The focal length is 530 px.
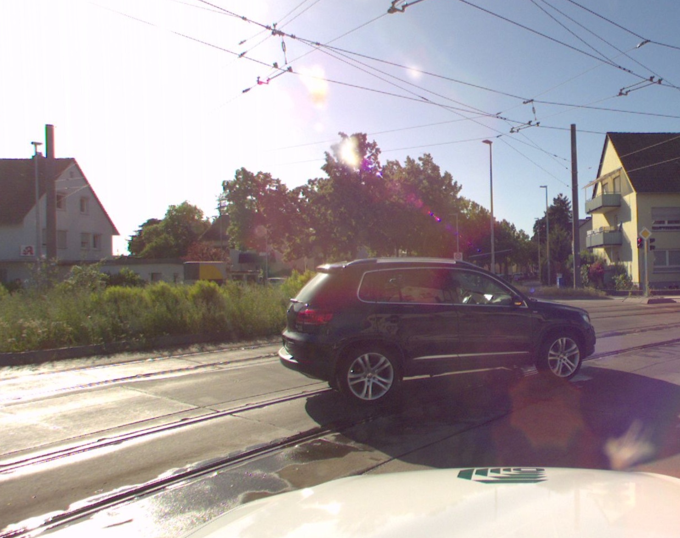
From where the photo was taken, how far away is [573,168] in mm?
28695

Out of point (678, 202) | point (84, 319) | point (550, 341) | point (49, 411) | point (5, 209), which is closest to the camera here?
point (550, 341)

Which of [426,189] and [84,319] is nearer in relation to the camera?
[84,319]

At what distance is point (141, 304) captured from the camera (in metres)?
13.8

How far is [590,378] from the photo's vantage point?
21.6 ft

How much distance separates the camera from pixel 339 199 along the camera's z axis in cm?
4366

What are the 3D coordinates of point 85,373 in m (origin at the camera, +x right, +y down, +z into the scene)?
(-3.67, 1.59, 9.69)

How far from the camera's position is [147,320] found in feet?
42.5

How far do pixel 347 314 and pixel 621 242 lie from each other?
113ft

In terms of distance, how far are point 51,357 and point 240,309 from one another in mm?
3855

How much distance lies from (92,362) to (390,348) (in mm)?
6451

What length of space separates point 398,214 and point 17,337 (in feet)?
123

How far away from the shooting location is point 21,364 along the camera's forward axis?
1092 cm

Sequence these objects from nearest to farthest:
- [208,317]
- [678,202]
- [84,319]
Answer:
[84,319] < [208,317] < [678,202]

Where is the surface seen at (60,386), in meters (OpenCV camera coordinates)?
(-3.53, 1.55, 8.56)

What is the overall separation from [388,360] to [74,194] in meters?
46.6

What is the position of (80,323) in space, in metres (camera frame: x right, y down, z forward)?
(-4.84, 1.06, 12.50)

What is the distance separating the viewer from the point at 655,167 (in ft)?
107

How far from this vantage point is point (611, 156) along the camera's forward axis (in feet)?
119

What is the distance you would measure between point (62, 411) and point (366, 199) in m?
38.1

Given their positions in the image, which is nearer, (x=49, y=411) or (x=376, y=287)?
(x=376, y=287)

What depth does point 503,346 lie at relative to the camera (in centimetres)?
652

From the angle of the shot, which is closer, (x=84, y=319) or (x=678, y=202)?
(x=84, y=319)
